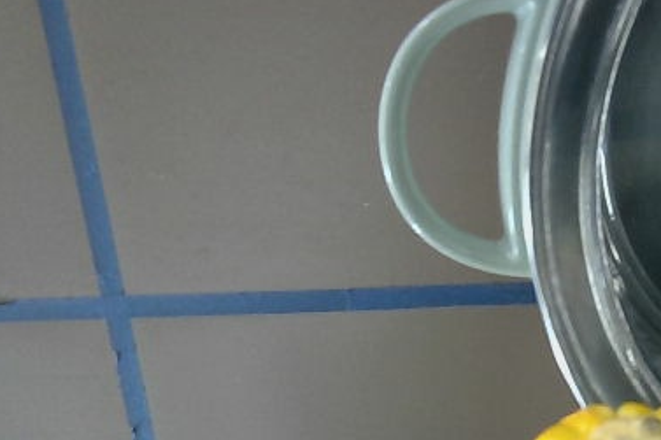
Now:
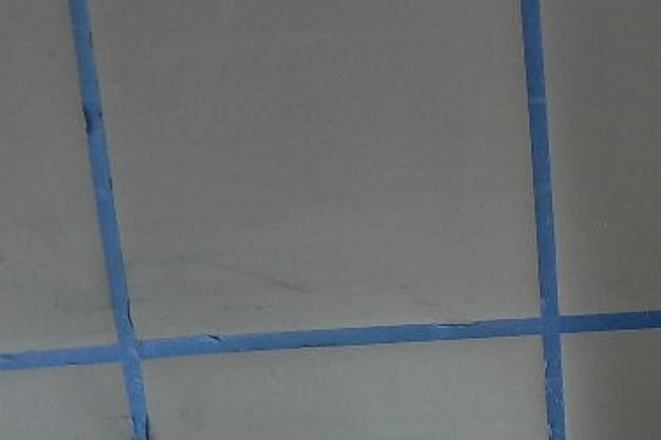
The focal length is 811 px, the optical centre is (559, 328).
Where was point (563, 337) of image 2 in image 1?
[134, 322]
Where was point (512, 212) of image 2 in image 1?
[38, 156]
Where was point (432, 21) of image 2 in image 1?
out of view
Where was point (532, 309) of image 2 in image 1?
[86, 285]
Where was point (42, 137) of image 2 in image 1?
out of view
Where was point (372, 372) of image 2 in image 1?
out of view
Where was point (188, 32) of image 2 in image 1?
out of view
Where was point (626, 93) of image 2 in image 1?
out of view
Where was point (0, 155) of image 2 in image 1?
out of view
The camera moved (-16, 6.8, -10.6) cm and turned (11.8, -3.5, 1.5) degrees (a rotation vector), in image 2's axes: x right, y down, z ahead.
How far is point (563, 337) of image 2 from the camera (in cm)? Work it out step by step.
Same point in image 1: (134, 322)
Lens distortion: small
Without the rotation = (134, 322) rotated by (-11.8, 3.5, -1.5) degrees = (189, 499)
Parallax in x = 189 - 563 = -374 px
Pixels from centre = 189 - 559 = -370 px
Depth = (focal length * move right - pixels from centre * move ahead) / parallax = (811 * (-16) - (-370) * (-10.6)) / (-374) = (-12976 - 3922) / (-374) = -16898 / (-374) = 45.2 cm
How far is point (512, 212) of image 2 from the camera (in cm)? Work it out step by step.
Same point in image 1: (38, 156)
Lens distortion: small
Without the rotation = (38, 156) rotated by (-11.8, 3.5, -1.5) degrees = (113, 341)
Parallax in x = 113 - 512 = -399 px
Pixels from centre = 113 - 559 = -446 px
Depth = (focal length * move right - pixels from centre * move ahead) / parallax = (811 * (-16) - (-446) * (-10.6)) / (-399) = (-12976 - 4727.6) / (-399) = -17703.6 / (-399) = 44.4 cm
